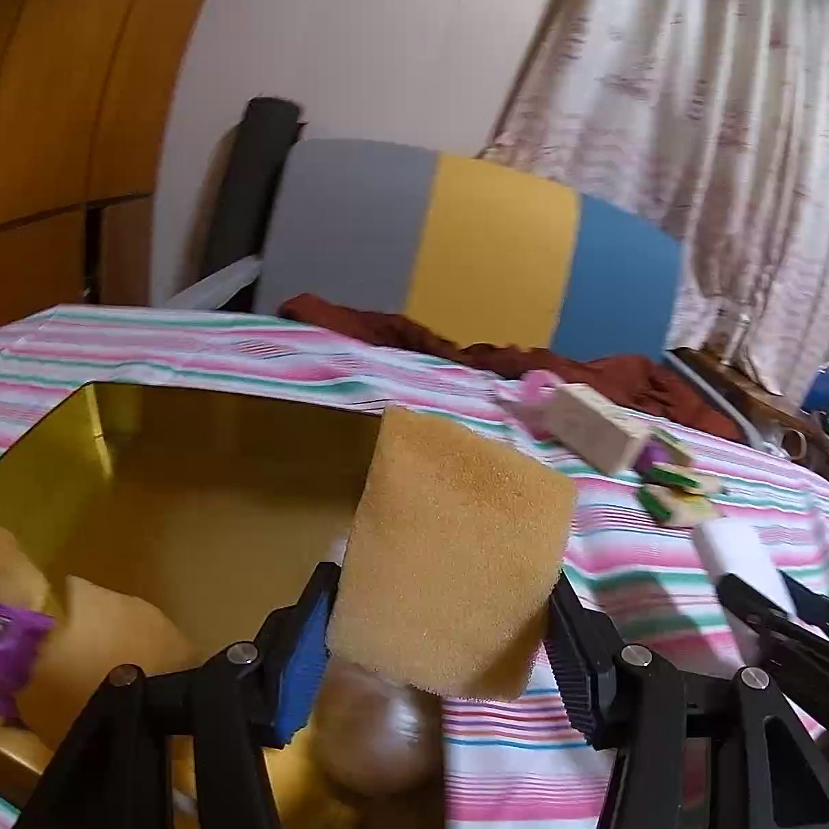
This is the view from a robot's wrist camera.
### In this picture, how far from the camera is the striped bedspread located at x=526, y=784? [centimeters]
About 14.4 cm.

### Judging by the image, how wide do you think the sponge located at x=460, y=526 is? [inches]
About 2.1 in.

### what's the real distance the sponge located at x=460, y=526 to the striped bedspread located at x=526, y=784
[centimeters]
About 13.7 cm.

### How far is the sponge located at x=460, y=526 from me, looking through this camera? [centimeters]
About 10.5 cm.

